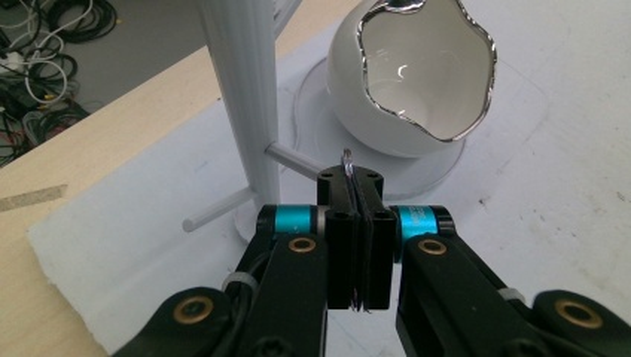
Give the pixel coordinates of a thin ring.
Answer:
(346, 159)

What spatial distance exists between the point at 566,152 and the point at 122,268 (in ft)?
1.39

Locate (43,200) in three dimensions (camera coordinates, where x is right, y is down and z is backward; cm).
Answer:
(-23.3, 1.8, -27.5)

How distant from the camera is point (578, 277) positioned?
27.7 cm

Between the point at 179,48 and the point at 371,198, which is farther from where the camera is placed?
the point at 179,48

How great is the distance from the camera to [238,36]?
85mm

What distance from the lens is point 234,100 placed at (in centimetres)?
11.0

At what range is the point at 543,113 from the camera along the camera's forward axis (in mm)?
347

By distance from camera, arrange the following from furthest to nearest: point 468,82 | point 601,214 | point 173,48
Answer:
point 173,48, point 601,214, point 468,82

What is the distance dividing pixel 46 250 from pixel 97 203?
0.05m

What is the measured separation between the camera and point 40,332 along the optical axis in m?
0.23

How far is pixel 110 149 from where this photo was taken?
0.982ft

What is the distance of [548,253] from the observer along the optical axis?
0.928 feet

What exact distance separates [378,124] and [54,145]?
295 millimetres

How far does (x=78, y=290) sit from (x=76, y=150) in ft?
0.44

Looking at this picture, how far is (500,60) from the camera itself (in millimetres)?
372

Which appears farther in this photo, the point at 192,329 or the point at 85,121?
the point at 85,121

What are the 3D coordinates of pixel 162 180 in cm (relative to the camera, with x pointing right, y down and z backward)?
(-13.0, 0.2, -27.4)
